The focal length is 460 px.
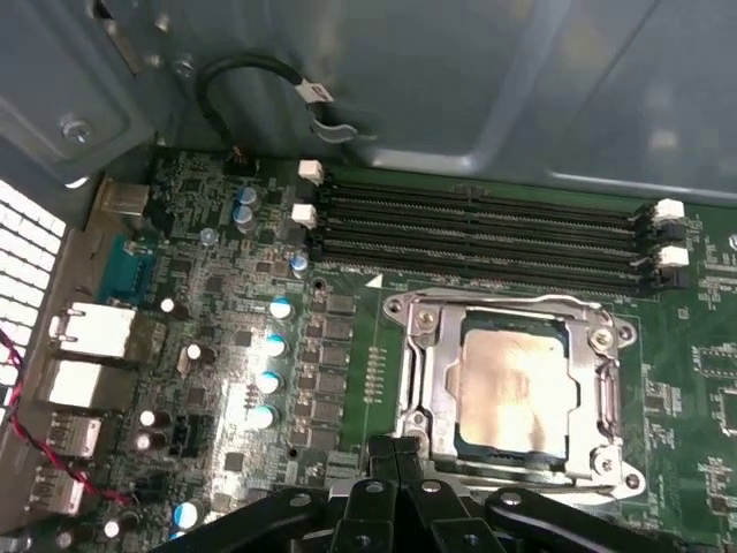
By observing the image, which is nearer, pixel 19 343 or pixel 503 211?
pixel 19 343

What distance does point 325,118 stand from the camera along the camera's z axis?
0.18m

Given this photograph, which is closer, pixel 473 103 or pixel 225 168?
pixel 473 103

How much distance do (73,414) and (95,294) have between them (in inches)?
1.72

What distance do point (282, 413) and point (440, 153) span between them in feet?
0.41

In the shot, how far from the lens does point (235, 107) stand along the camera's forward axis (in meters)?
0.18

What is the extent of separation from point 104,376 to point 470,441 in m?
0.13

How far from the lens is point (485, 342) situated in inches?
6.89

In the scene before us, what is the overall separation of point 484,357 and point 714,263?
0.11 metres

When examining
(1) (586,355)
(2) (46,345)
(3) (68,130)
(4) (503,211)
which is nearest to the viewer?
(3) (68,130)

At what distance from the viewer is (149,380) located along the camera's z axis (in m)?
0.18

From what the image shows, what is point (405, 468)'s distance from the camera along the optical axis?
0.13 metres

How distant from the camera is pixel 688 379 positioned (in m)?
0.18

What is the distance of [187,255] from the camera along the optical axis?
0.630ft

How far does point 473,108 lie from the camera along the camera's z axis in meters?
0.17

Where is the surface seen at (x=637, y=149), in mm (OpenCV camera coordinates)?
(105, -51, 175)

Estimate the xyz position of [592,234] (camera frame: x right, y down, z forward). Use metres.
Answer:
(0.097, -0.020, 0.194)

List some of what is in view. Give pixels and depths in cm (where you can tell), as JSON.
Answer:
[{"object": "grey cpu cover", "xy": [428, 373], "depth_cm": 17.3}, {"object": "looped cable", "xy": [257, 61]}]
